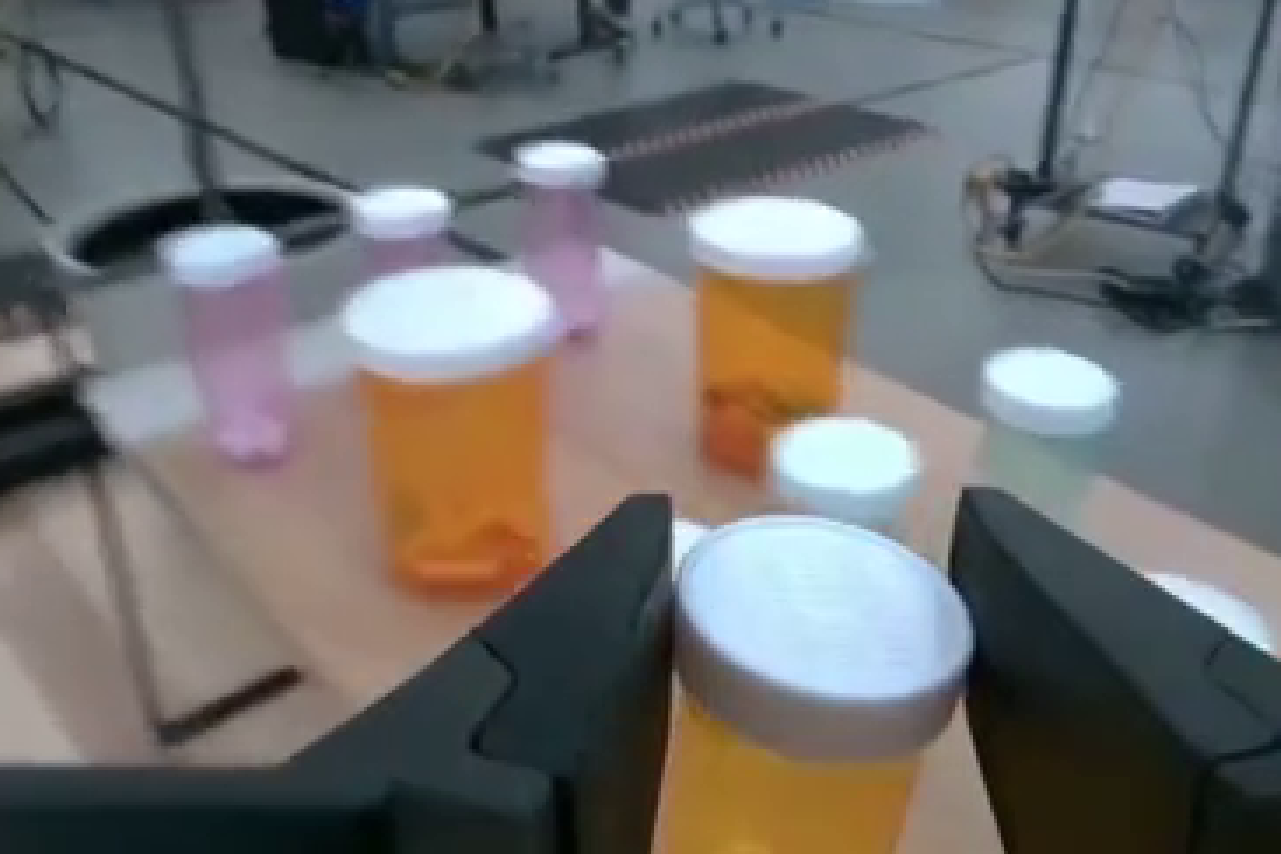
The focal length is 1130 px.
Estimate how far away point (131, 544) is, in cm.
52.1
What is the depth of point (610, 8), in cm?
460.1
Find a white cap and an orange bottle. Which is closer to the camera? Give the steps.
White cap: at (817, 617), depth ≈ 9.7 cm
Orange bottle: at (778, 250), depth ≈ 28.7 cm
Comparison: 9.7 < 28.7
Closer: white cap
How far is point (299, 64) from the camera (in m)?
4.439
